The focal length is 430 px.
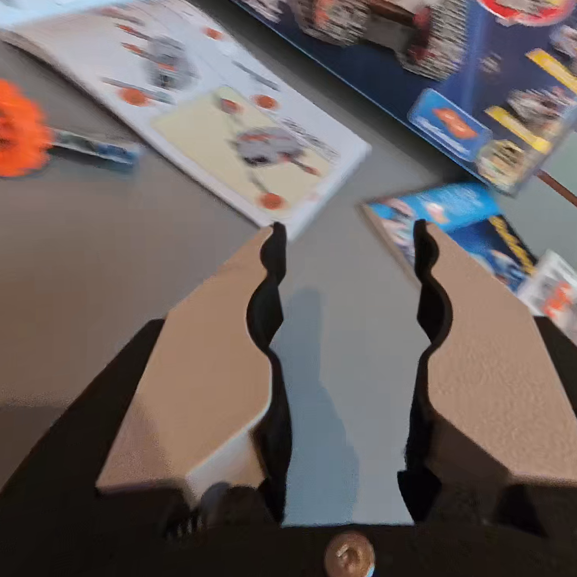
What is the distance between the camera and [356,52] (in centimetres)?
29.1

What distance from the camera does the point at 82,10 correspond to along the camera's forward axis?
27.5 centimetres

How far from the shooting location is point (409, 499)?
0.606 ft

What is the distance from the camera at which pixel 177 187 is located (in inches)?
9.21

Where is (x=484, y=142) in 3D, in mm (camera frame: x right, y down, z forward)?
(146, -108, 285)

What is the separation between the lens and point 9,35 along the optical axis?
0.241 meters

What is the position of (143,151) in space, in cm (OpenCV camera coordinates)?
(-7.3, -7.5, 23.9)

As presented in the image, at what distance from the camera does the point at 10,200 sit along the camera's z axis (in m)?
0.203

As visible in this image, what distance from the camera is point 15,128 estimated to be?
0.630ft

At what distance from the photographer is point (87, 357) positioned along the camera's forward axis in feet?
0.588

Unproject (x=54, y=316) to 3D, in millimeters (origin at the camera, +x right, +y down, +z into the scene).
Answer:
(-87, 9, 183)

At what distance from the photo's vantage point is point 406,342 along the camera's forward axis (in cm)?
22.8
